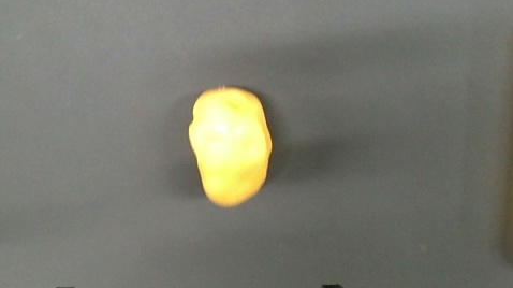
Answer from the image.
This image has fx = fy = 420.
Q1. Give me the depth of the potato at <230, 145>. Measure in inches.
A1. 12.1 inches

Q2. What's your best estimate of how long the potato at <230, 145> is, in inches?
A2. 3.5 inches

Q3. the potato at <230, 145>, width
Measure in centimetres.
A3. 6.1 centimetres

